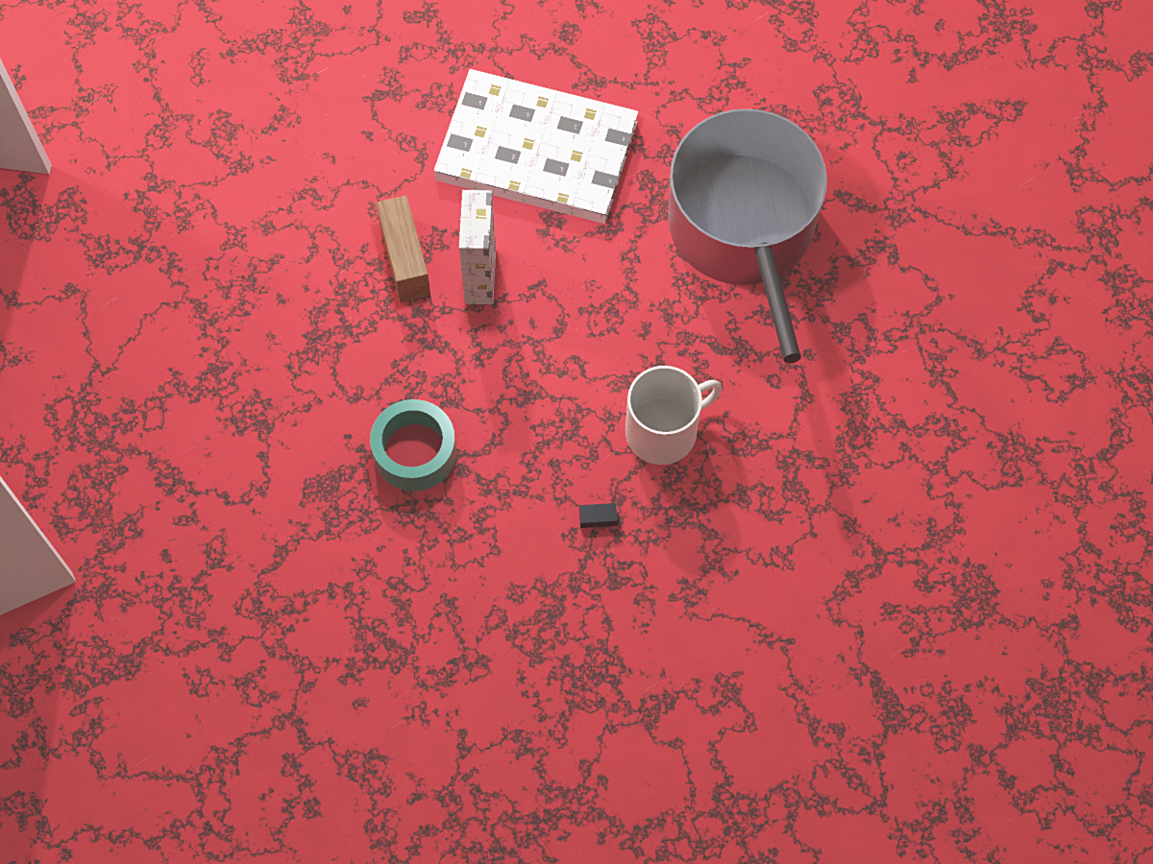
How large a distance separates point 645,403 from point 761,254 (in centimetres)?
24.0

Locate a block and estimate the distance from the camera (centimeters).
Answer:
[403, 249], 257.8 centimeters

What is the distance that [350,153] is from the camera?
2700mm

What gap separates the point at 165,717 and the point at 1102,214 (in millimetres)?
1376

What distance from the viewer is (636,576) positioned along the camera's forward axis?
8.148ft

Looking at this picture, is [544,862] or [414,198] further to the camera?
[414,198]

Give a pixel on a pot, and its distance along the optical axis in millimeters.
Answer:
(748, 204), 2671 millimeters

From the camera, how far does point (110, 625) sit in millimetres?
2456

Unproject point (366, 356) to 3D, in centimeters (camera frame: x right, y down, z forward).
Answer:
(-27.1, -9.7, 259.0)

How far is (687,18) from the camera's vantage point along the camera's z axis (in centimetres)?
278.2

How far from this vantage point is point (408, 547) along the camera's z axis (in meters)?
2.495

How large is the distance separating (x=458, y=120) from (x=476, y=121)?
0.023 m

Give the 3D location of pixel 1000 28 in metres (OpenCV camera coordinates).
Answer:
(0.587, -0.559, 2.779)

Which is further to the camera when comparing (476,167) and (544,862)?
(476,167)

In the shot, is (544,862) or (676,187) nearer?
(544,862)

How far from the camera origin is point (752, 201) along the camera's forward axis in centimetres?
267.3

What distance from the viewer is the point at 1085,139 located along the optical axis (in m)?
2.715

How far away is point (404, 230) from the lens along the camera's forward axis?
258.7 centimetres

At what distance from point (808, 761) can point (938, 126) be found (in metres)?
0.896
